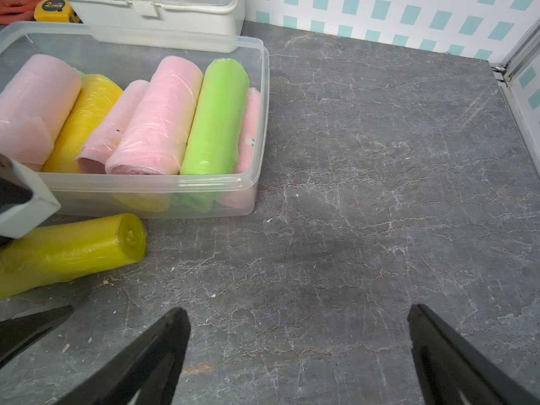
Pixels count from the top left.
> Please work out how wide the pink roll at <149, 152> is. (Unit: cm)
Somewhere near 5.5cm.
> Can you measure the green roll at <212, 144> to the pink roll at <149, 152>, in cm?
Around 5.3cm, point to point.
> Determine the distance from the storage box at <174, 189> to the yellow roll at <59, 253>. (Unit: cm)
roughly 12.5cm
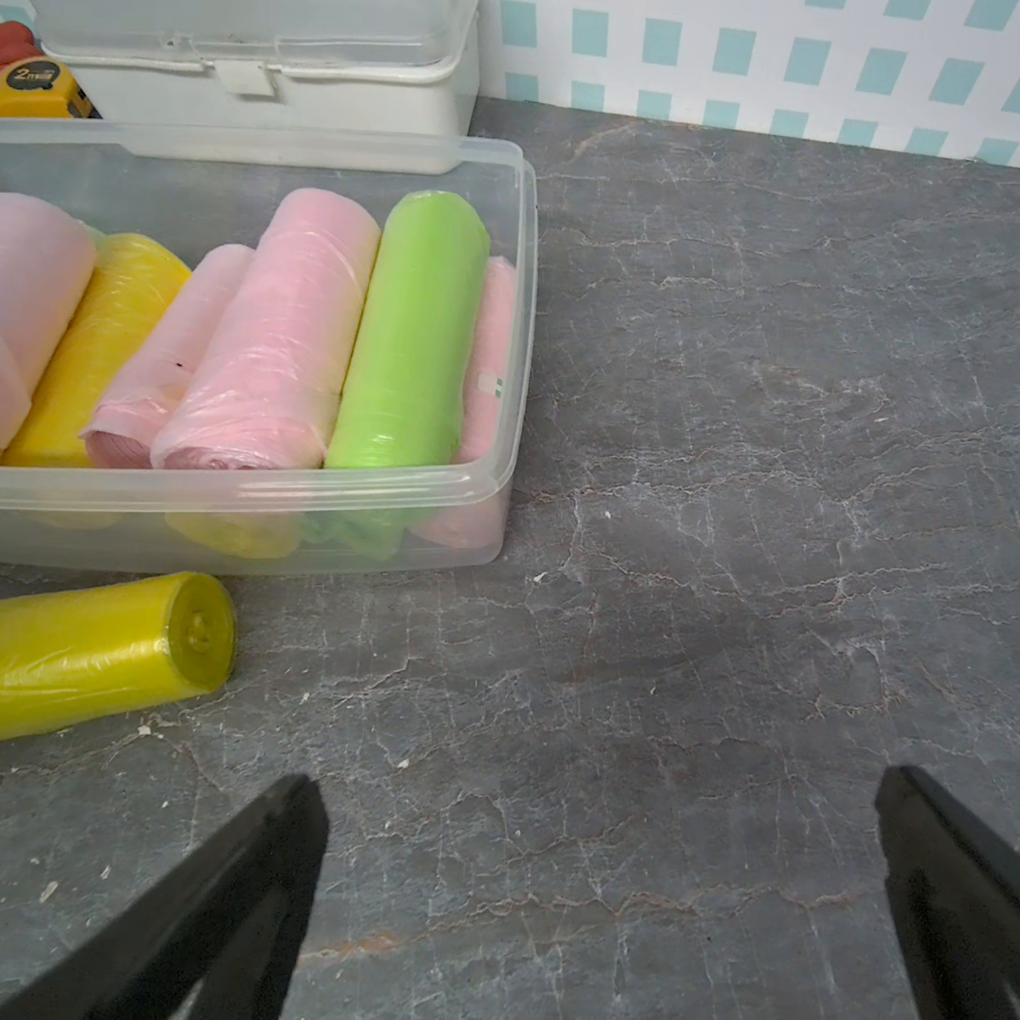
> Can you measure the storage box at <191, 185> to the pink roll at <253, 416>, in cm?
Around 19.8cm, point to point.
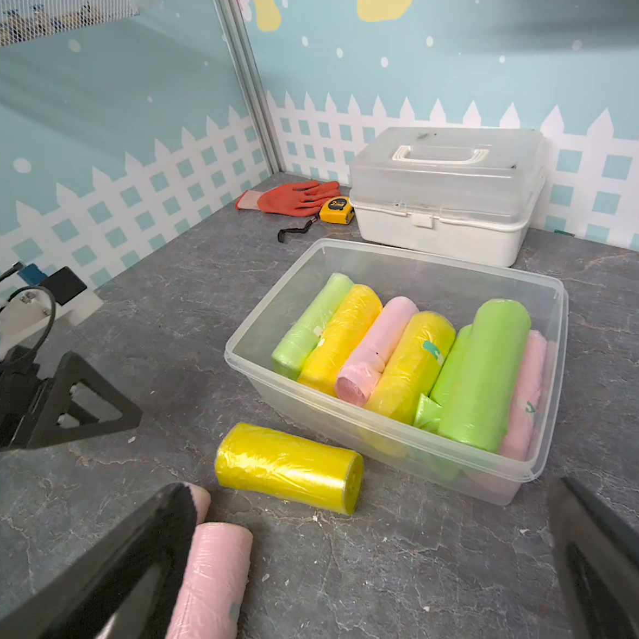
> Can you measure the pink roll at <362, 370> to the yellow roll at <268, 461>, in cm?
Around 11.4cm, point to point.
